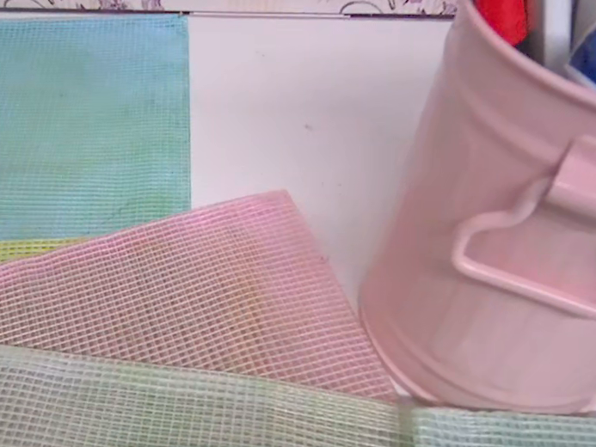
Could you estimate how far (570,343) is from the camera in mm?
170

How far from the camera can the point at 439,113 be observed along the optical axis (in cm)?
16.9

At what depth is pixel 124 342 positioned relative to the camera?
0.631 ft

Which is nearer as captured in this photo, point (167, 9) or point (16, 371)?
point (16, 371)

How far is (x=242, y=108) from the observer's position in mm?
326

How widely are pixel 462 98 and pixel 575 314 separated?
0.059 metres

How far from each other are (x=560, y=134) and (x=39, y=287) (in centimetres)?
17.2

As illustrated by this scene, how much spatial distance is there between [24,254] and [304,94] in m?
0.181

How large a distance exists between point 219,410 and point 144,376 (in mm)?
27

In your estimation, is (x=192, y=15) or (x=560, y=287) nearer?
(x=560, y=287)

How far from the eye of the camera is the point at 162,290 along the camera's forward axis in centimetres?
21.2

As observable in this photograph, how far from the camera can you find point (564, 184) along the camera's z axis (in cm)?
14.0

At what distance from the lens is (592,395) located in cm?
19.4

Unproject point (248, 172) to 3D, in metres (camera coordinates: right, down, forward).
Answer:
(-0.026, -0.022, 0.282)

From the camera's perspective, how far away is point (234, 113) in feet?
1.053

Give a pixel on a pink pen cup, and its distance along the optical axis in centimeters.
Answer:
(574, 217), 14.8 centimeters

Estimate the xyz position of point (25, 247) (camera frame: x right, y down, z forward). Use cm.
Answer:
(-11.4, 0.9, 22.6)

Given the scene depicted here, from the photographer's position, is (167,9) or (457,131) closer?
(457,131)
